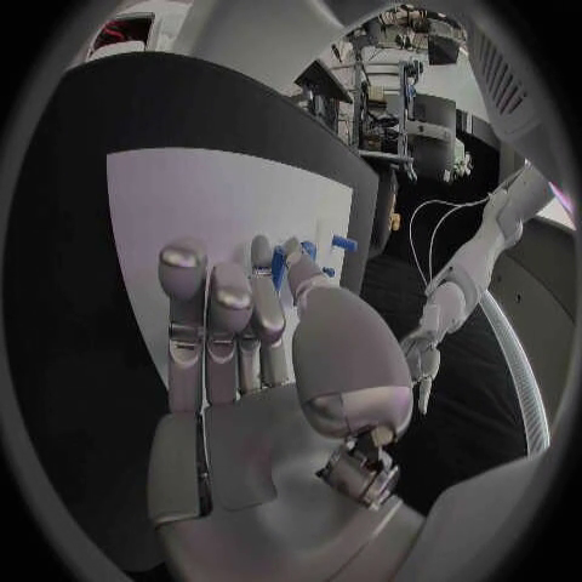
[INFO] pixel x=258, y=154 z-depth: 5 in.
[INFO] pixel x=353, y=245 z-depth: 10 in.
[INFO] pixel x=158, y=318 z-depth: 4 in.
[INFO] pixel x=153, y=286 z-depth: 3 in.
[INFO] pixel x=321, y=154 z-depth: 8 in.
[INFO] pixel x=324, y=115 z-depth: 44 in.
